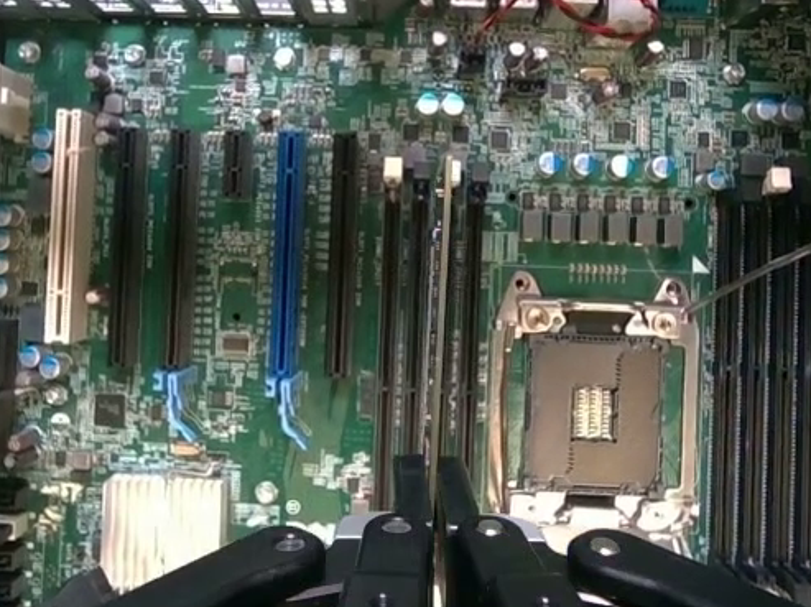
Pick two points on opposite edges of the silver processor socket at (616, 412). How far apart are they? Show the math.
Physical span ≈ 7.7 cm
Edges: (492, 411), (696, 414)
Span in pixels = sqrt((696 - 492)^2 + (414 - 411)^2) = 204 px
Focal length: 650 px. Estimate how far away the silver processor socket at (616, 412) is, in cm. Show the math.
Depth = focal length * physical span / span in pixels = 650 * 7.7 / 204 = 24.5 cm
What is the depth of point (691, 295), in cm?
24.4
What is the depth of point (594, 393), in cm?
24.2
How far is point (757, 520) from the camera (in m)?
0.238
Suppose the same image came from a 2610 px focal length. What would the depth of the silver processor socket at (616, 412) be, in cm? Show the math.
Depth = focal length * physical span / span in pixels = 2610 * 7.7 / 204 = 98.5 cm
